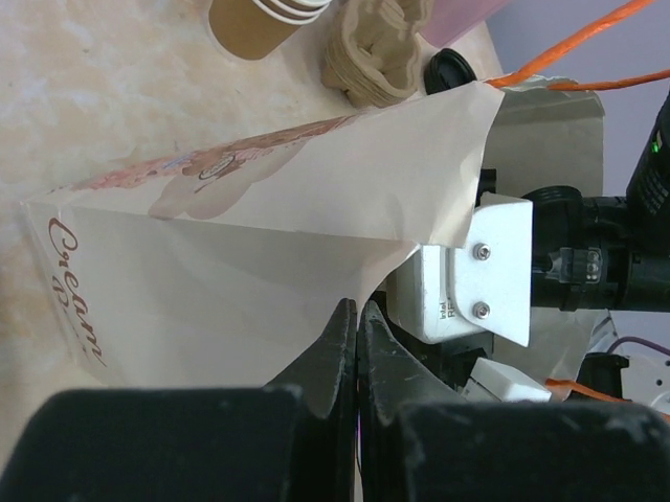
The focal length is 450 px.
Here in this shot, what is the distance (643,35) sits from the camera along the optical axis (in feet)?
2.168

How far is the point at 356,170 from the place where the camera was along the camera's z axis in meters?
0.140

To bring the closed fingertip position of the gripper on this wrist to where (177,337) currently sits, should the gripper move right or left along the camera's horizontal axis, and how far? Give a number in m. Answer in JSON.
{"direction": "left", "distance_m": 0.082}

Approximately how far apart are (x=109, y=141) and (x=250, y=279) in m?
0.262

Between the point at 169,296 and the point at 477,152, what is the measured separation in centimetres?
15.1

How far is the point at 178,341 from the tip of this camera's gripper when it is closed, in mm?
109

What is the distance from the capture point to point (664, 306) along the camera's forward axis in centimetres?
19.7

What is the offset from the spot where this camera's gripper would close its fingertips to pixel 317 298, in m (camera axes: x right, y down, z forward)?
(-0.014, -0.003, 0.008)

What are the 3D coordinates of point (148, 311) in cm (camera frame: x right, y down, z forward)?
(-9.0, 2.9, 22.4)

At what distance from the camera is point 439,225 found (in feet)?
0.400

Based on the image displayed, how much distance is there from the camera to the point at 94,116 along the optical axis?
36.2cm

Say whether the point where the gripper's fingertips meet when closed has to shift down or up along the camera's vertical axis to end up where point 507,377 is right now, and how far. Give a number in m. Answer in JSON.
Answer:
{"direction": "down", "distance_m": 0.020}

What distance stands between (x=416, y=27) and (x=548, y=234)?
40.4 centimetres

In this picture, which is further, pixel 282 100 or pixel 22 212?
pixel 282 100

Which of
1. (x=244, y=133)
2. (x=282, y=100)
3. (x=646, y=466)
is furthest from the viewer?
(x=282, y=100)

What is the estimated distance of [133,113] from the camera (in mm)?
381

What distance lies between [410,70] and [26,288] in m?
0.412

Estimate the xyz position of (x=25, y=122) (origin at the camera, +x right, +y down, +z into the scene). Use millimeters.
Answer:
(-222, -92, 334)

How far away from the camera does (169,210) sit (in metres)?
0.186

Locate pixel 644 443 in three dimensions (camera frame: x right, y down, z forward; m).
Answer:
(0.021, 0.013, 0.030)

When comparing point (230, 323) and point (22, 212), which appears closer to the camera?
point (230, 323)

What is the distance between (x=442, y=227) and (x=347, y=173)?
0.120 feet

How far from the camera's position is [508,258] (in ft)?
0.486

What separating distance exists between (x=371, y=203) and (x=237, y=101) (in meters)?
0.349

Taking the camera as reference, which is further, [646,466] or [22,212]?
[22,212]

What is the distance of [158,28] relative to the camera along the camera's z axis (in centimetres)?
41.1

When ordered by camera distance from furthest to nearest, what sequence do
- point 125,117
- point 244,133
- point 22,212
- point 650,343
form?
1. point 650,343
2. point 244,133
3. point 125,117
4. point 22,212
